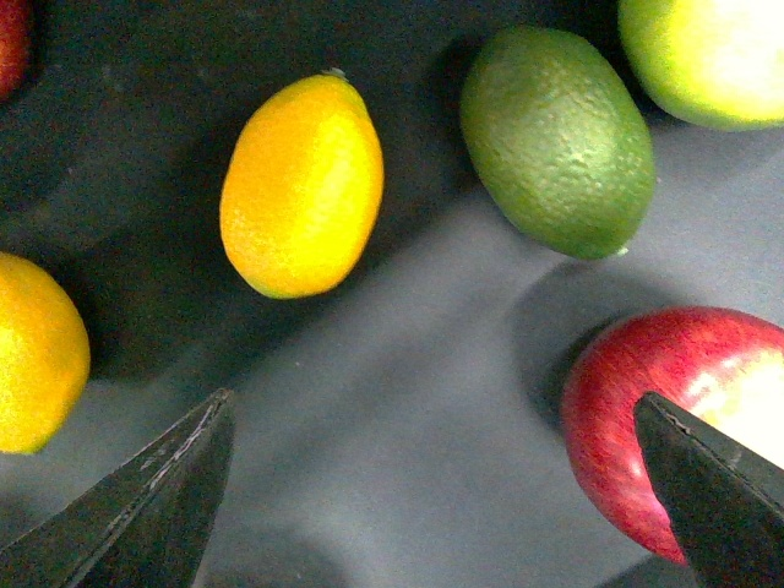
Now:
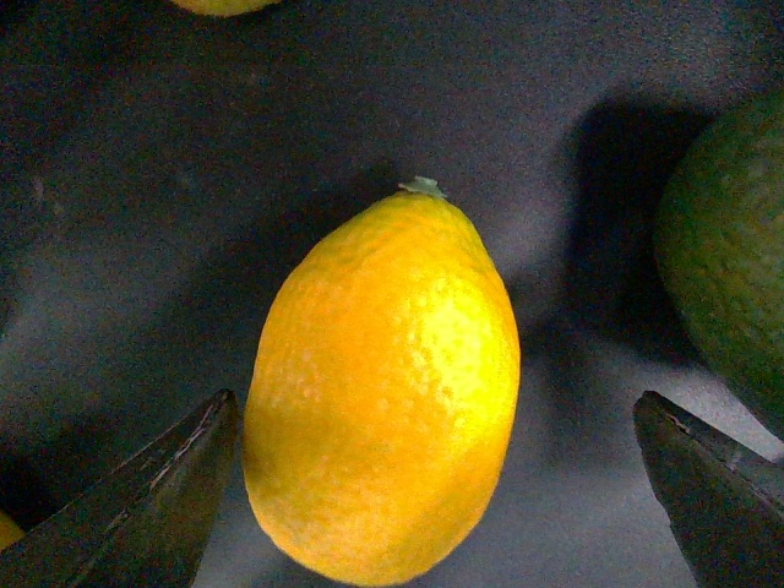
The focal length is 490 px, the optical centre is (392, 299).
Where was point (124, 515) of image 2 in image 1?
on the gripper
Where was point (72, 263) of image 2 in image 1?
[123, 124]
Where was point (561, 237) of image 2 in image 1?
[426, 123]
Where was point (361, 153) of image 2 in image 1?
[312, 65]
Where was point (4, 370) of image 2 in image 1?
[68, 195]
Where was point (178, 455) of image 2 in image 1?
on the gripper
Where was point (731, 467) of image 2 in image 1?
on the gripper
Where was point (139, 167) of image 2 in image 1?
[174, 64]
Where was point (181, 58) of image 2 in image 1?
out of view
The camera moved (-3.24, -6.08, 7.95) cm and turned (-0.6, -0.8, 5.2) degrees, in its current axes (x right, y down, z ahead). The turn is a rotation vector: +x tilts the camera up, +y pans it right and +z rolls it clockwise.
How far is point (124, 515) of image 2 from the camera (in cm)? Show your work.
Same point in image 1: it moves with the camera, so can't triangulate
Depth by eye ≈ 6.5 cm
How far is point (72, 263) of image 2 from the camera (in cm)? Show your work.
Same point in image 1: (123, 124)
Lens distortion: small
With the camera's turn undone = (123, 124) rotated by (0.6, 0.8, -5.2) degrees = (116, 144)
Shift in y = 144 - 263 = -119 px
Pixels from centre = 144 - 299 = -155 px
Depth = (focal length · move down - pixels from centre · move ahead) / shift = (490 · (-6.08) - (-155) · 7.95) / (-119) = (-2979.2 - (-1232.25)) / (-119) = -1746.95 / (-119) = 14.7 cm
